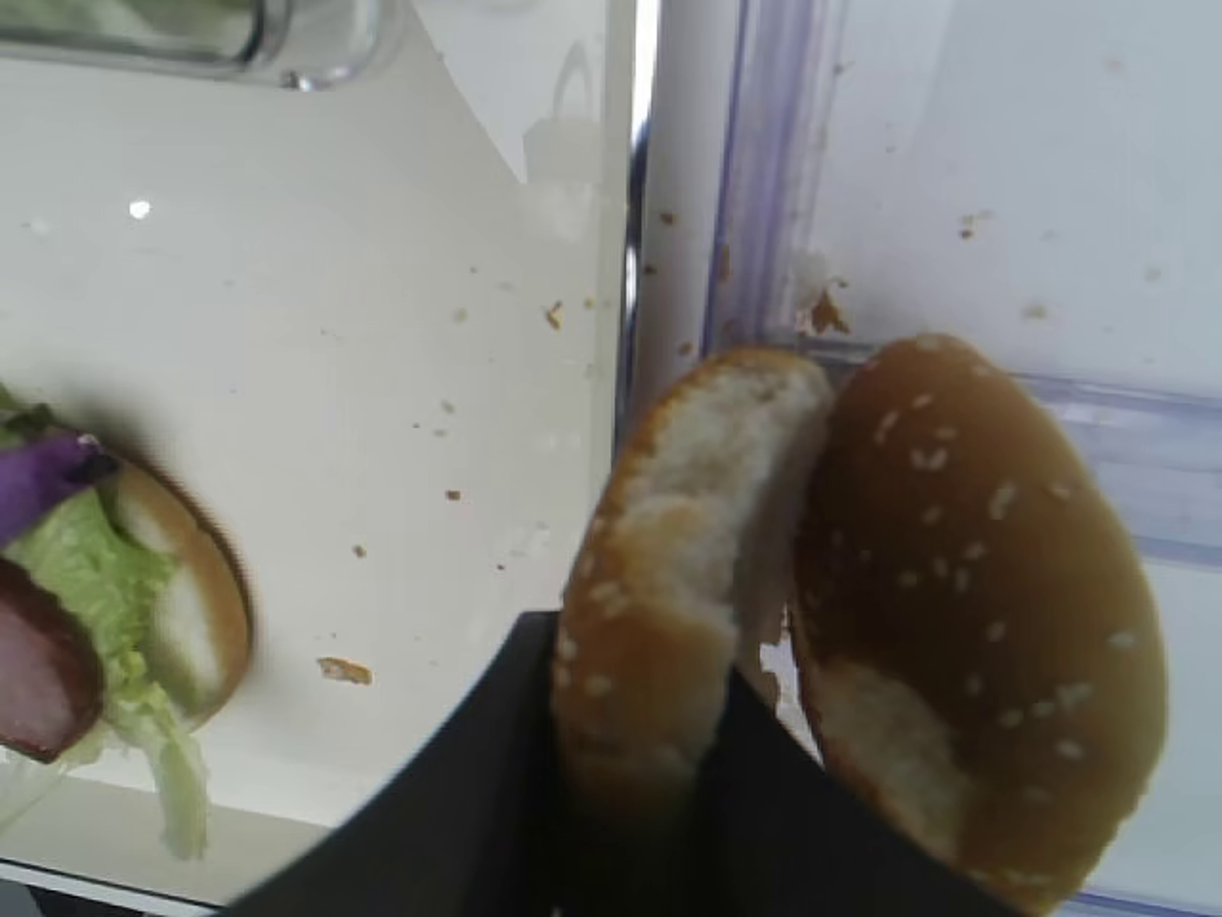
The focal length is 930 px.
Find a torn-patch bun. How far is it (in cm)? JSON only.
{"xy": [684, 558], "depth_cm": 8.3}
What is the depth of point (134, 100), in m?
0.173
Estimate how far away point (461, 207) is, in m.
0.172
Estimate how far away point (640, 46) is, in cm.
15.4
